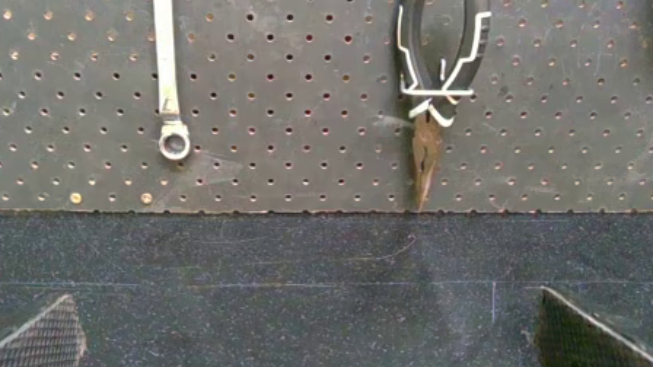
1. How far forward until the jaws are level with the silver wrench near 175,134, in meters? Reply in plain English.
Along where the gripper points, the separation between its tips and the silver wrench near 175,134 is 0.220 meters.
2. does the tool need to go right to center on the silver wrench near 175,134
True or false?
False.
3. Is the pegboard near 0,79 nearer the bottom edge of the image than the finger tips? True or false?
False.
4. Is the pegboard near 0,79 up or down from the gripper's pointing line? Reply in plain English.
In gripper coordinates, the vertical direction toward the pegboard near 0,79 is down.
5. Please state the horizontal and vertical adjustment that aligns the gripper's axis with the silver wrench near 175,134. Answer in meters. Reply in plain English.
Aligning the claw with the silver wrench near 175,134 in the gripper frame takes 0.098 meters to the left and 0.066 meters down.
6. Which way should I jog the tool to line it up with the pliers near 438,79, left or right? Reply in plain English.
Horizontally, the pliers near 438,79 is offset from the gripper to the right.
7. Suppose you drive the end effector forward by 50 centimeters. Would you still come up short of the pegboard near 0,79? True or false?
False.
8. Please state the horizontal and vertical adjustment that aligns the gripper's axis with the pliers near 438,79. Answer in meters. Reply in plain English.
To line the gripper up with the pliers near 438,79 in its own frame, it should move 0.082 meters to the right and 0.030 meters down.
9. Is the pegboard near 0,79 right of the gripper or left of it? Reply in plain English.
To center on the pegboard near 0,79, the arm must translate left.
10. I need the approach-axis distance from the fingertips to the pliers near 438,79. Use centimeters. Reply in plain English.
Depth-wise, along the approach, the pliers near 438,79 lies in front of the fingers by 24.6 centimeters.
